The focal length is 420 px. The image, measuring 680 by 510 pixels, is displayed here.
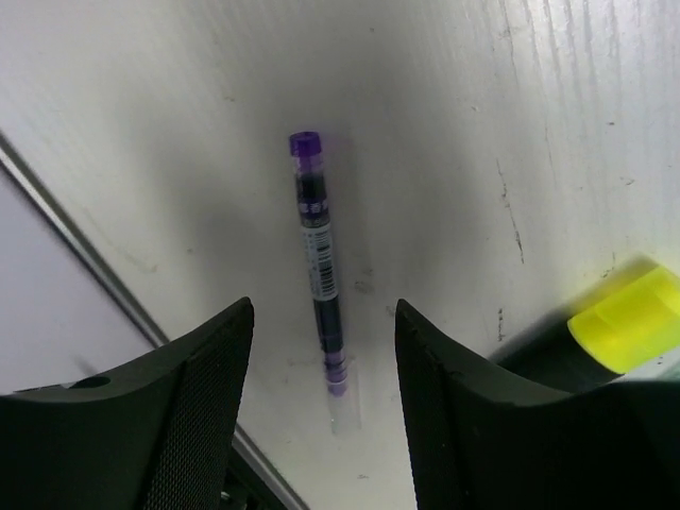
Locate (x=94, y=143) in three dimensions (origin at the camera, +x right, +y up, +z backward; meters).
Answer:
(-0.084, 0.040, -0.141)

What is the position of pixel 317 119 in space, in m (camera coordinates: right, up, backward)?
(-0.007, 0.042, -0.122)

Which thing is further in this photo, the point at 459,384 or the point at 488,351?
the point at 488,351

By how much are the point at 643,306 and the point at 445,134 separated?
3.14 inches

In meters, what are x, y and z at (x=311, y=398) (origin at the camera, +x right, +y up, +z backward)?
(-0.014, -0.066, -0.199)

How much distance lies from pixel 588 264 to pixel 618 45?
64 mm

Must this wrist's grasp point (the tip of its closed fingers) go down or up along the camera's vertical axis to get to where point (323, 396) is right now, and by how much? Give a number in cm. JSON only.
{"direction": "down", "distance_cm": 4.7}

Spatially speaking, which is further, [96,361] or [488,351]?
[96,361]

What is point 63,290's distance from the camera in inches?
7.21

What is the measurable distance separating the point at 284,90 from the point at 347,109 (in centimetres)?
1.9

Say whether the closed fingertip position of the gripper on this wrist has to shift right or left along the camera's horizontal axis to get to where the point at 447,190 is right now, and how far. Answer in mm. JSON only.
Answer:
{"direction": "right", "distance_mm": 39}

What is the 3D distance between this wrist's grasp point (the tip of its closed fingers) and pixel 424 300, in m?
0.037

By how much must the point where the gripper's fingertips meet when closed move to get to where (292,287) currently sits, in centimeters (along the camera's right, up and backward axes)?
(-1.2, 0.7, -1.1)

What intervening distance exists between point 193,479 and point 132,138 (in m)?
0.107

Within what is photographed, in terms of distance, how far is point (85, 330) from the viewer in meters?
0.197

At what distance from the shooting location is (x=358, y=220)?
5.47 inches

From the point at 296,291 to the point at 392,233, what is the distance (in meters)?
0.046

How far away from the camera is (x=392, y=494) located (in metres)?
0.235

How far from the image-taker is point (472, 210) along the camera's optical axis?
0.129m

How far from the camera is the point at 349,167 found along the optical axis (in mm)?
129

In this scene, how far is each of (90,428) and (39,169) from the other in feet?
0.453

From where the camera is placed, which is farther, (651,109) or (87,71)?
(87,71)

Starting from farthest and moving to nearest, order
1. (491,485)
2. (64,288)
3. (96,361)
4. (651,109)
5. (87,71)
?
(96,361)
(64,288)
(87,71)
(651,109)
(491,485)

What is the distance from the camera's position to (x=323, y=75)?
4.53 inches

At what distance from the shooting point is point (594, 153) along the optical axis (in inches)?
4.46

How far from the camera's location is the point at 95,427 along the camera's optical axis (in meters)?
0.053

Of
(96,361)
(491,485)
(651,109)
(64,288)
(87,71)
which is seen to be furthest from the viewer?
(96,361)
